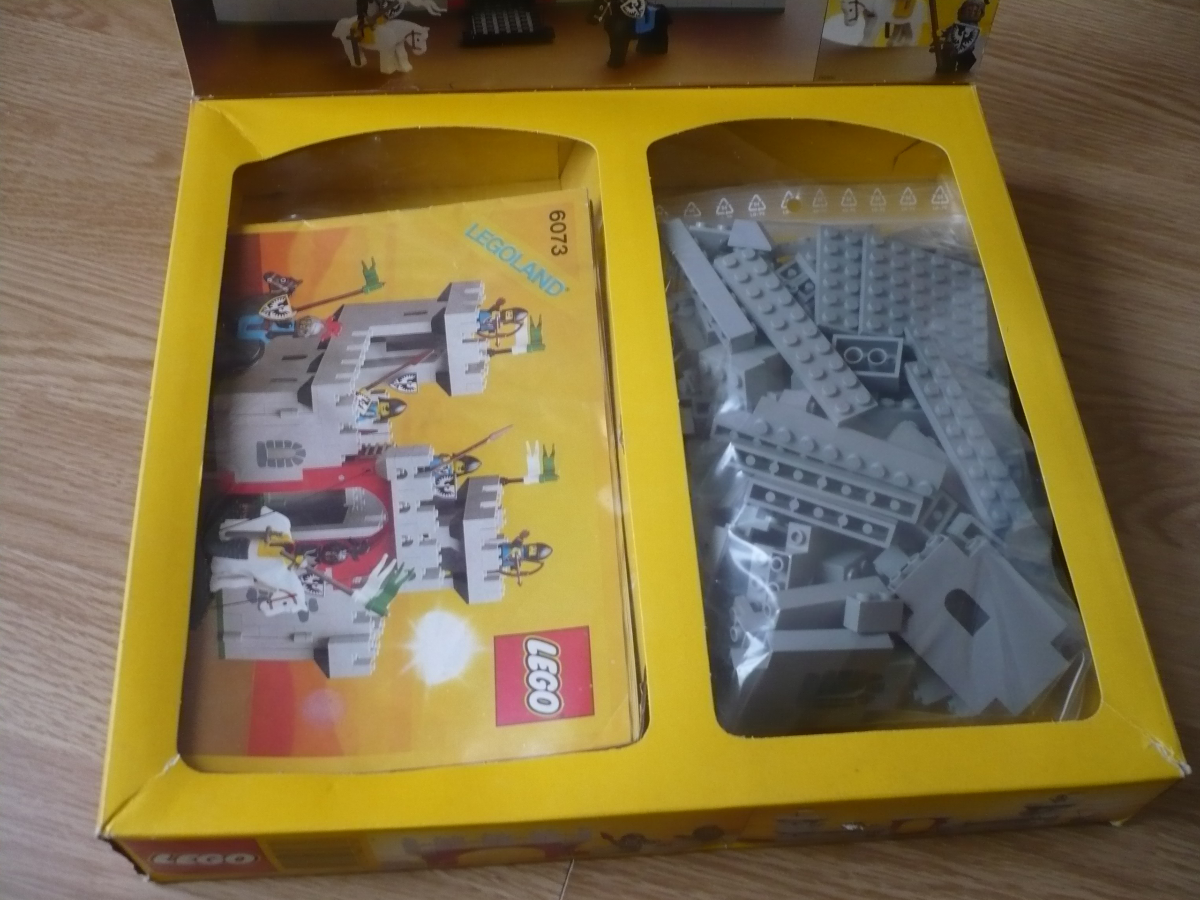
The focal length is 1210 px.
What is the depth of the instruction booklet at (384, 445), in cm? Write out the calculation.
Endpoints: (410, 208), (410, 768)
Actual size ≈ 18.0 cm
Size in the image = 768 − 208 = 560 px
Distance from the camera = focal length × actual size / size in the image = 1210 × 18.0 / 560 = 38.9 cm
